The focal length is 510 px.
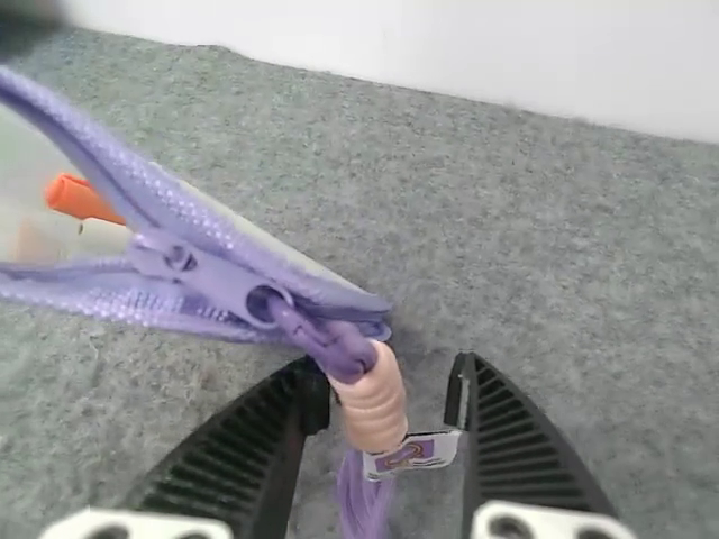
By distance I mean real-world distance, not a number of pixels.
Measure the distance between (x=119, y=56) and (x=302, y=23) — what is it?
178 millimetres

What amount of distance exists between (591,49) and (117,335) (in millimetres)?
376

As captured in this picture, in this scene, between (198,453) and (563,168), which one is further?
(563,168)

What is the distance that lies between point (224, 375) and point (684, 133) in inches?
15.17

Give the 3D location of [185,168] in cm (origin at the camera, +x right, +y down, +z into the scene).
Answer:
(-13.4, -7.4, 37.0)

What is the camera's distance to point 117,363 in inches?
10.61

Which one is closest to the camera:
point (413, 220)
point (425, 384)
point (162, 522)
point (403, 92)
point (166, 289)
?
point (162, 522)

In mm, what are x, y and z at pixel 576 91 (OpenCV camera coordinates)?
(163, -141, 401)

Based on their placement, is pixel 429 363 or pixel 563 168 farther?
pixel 563 168

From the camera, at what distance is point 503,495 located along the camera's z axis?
0.082 m

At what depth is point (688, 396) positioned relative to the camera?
0.860 feet

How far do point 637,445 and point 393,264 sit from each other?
0.160 meters

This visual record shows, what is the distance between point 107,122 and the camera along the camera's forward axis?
1.324ft

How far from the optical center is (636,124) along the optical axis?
0.405 meters

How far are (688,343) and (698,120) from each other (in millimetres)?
203

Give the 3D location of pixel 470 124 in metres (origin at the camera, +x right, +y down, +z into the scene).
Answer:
(0.080, -0.117, 0.407)

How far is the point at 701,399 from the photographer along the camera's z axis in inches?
10.29

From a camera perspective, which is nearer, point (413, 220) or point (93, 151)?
point (93, 151)

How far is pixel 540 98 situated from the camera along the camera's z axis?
413 millimetres

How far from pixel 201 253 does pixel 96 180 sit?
0.028 m

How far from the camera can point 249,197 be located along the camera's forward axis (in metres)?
0.352

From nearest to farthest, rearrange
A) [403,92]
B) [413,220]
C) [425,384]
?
[425,384], [413,220], [403,92]

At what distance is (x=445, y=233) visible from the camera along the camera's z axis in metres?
0.332
